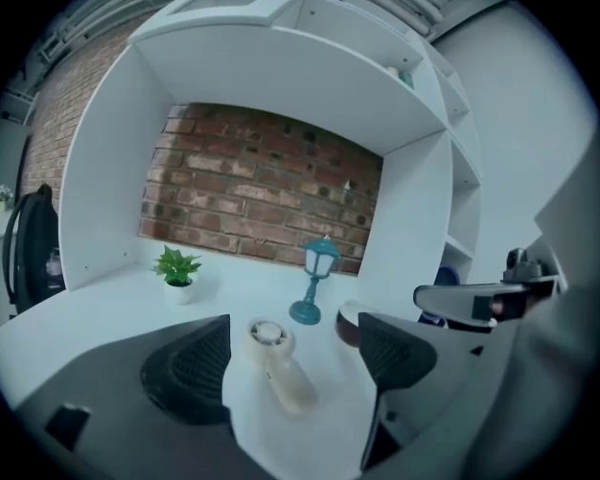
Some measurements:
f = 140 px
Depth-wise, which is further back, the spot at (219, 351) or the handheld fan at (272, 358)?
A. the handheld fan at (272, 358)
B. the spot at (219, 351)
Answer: A
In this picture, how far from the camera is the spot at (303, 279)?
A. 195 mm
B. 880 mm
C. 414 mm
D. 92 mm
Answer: C
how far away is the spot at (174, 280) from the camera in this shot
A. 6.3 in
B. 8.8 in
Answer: B
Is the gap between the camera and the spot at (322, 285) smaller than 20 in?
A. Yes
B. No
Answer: A
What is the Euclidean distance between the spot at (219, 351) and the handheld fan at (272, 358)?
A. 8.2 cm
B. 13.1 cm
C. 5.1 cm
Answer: B
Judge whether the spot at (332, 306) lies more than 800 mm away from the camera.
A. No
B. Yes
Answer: A
